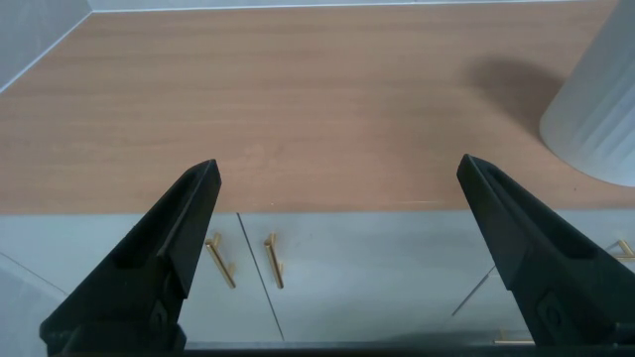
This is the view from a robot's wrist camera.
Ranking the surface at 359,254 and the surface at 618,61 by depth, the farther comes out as the surface at 359,254.
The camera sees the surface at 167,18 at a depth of 76cm.
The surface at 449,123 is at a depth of 48cm.
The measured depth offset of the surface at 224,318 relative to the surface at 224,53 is 24cm.
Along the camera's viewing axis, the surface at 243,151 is 44cm out.
